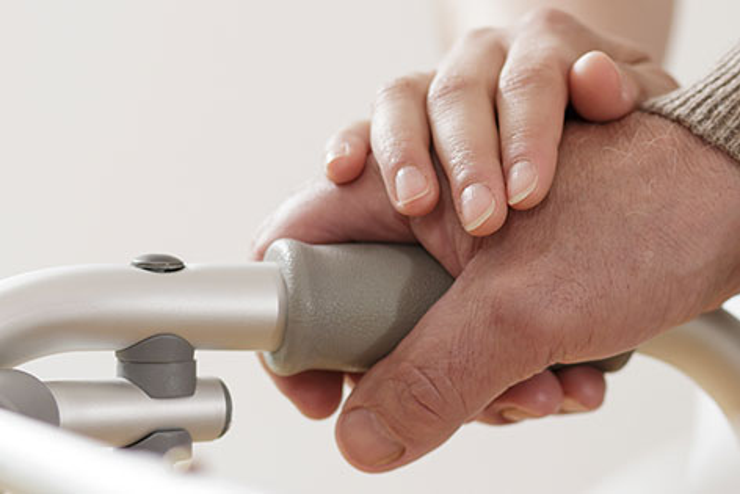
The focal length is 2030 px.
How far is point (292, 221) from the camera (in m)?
0.721
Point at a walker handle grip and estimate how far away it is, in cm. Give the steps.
Location: (356, 305)
Edge pixels: (287, 301), (629, 355)
Size in pixels = √((629 - 287)² + (355 - 301)²) = 346 px
Physical size ≈ 11.5 cm
Distance from the camera = focal length × physical size / size in pixels = 2030 × 11.5 / 346 = 67.5 cm
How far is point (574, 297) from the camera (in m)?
0.683
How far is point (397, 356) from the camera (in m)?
0.675
